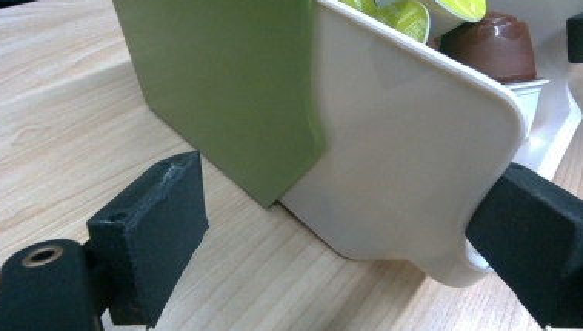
Question: I need to know which of pixel (54, 16) and pixel (468, 123) is farther from the camera.
Answer: I'd go with pixel (54, 16).

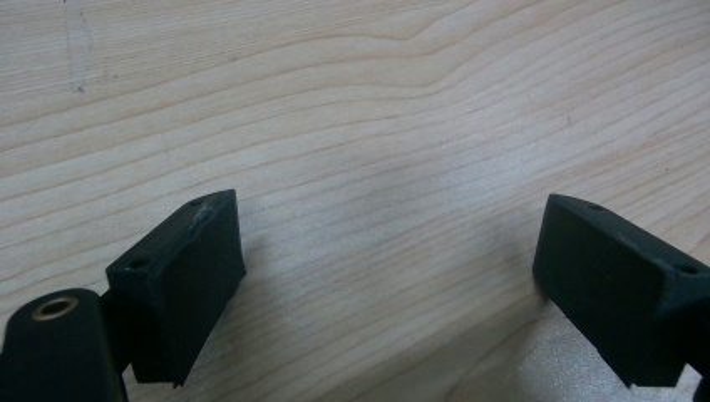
Question: I need to know which of pixel (67, 255) and pixel (566, 52) is farther from the camera.
Answer: I'd go with pixel (566, 52).

